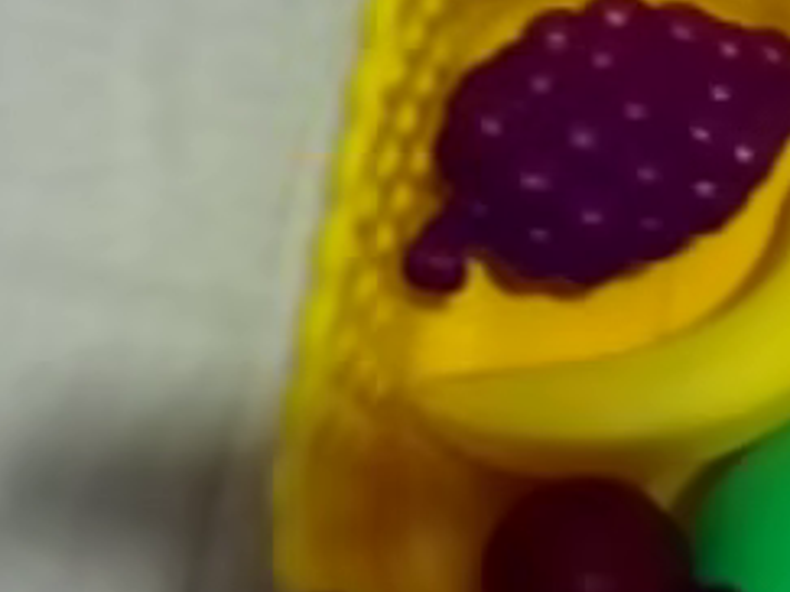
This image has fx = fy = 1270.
### How wide is the dark red bumpy fruit @ (619, 125), for grasping purposes?
approximately 0.074 metres

### distance from camera to the banana?
approximately 0.288 metres

### need distance the dark red bumpy fruit @ (619, 125) to the banana @ (651, 408)
approximately 0.065 metres

